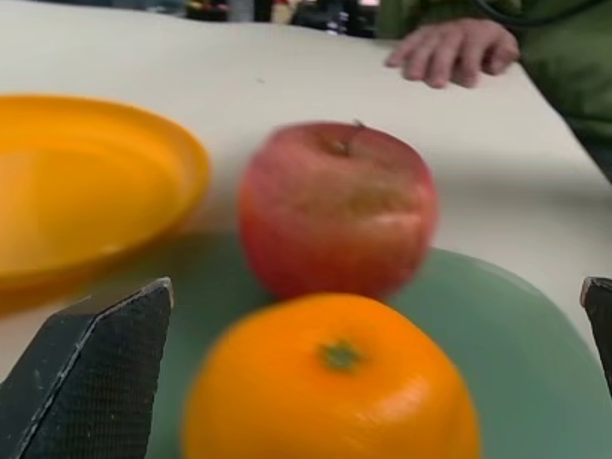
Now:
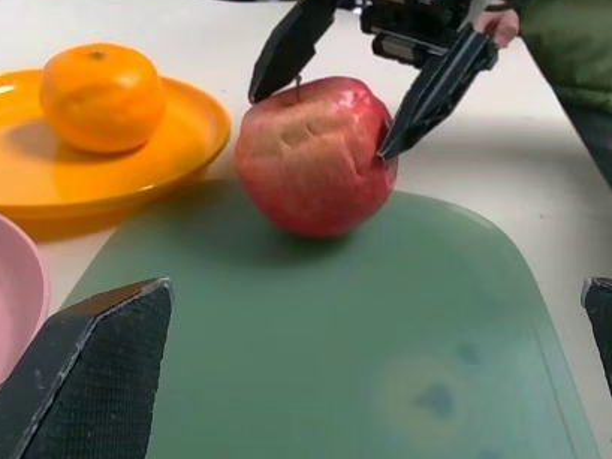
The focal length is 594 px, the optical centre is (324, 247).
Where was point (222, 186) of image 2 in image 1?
[205, 242]
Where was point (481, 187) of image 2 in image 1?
[517, 241]
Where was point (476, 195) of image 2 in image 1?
[514, 251]
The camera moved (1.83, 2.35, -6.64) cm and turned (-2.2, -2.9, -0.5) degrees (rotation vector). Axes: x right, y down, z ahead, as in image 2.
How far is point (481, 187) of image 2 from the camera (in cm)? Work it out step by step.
In image 1: (517, 241)
Lens distortion: small
Without the rotation = (517, 241) rotated by (2.2, 2.9, 0.5) degrees = (551, 220)
Disparity in x = 551 - 481 = 70 px
Pixels from centre = 551 - 324 = 227 px
Depth = (focal length × move right - pixels from centre × move ahead) / disparity = (594 × 1.83 - 227 × (-6.64)) / 70 = (1087.02 - (-1507.28)) / 70 = 2594.3 / 70 = 37.1 cm
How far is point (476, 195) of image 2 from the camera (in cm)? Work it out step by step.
In image 1: (514, 251)
Lens distortion: small
Without the rotation = (514, 251) rotated by (2.2, 2.9, 0.5) degrees = (548, 230)
Disparity in x = 548 - 476 = 72 px
Pixels from centre = 548 - 324 = 224 px
Depth = (focal length × move right - pixels from centre × move ahead) / disparity = (594 × 1.83 - 224 × (-6.64)) / 72 = (1087.02 - (-1487.36)) / 72 = 2574.38 / 72 = 35.8 cm
